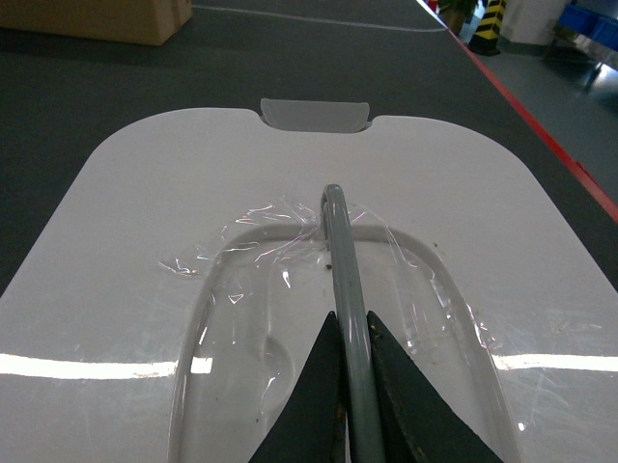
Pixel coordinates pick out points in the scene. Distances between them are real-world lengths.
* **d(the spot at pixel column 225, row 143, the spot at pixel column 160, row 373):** 12 cm
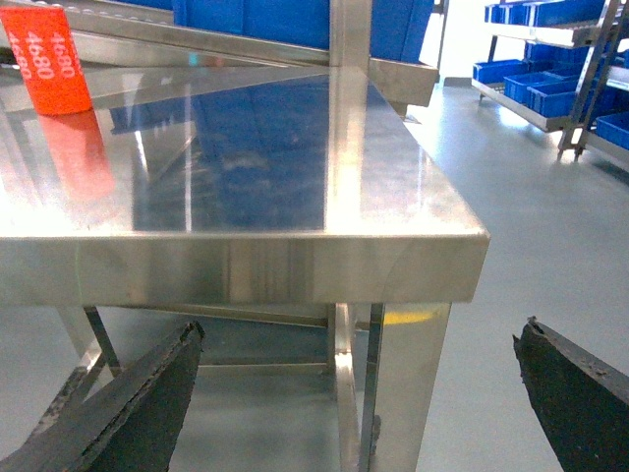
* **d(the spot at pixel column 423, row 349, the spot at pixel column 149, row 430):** 17 cm
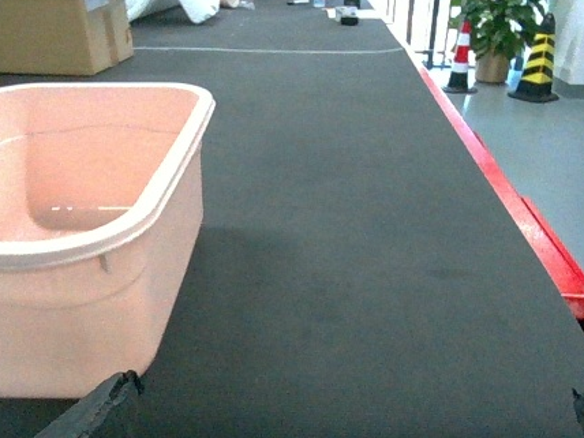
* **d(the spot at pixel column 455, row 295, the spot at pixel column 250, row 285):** 19 cm
